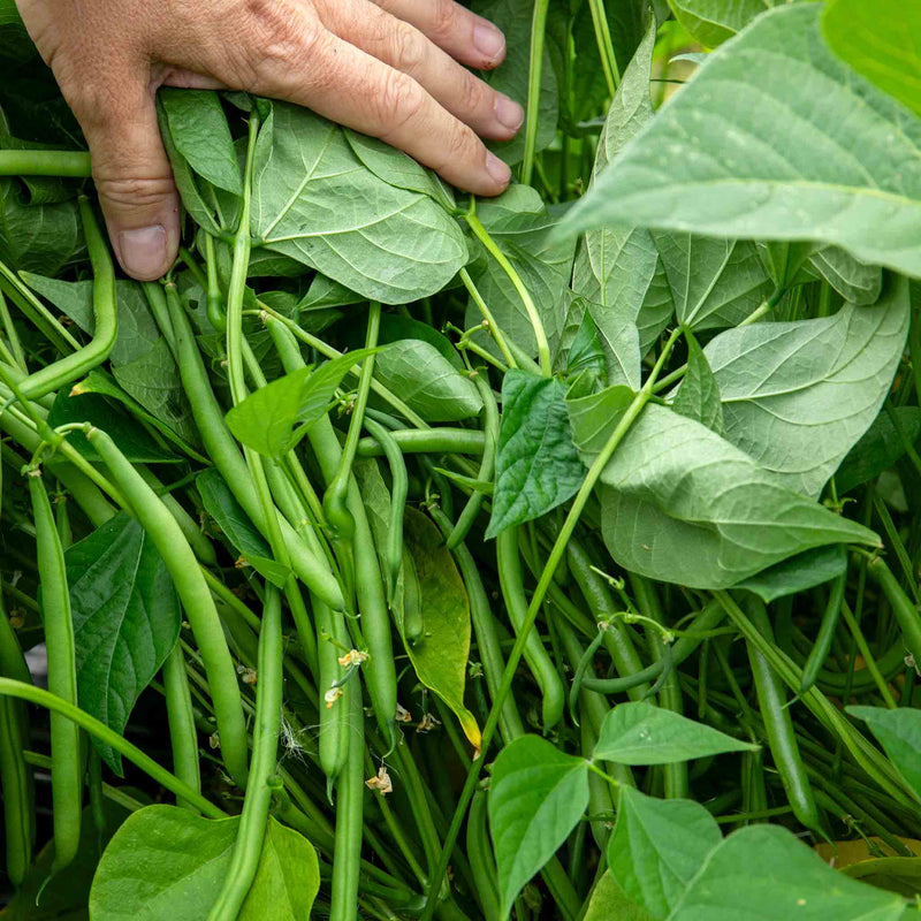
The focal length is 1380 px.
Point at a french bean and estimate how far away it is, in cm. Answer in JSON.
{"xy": [59, 677], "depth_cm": 43.3}
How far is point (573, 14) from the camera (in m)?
0.57
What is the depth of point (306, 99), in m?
0.49
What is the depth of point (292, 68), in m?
0.49
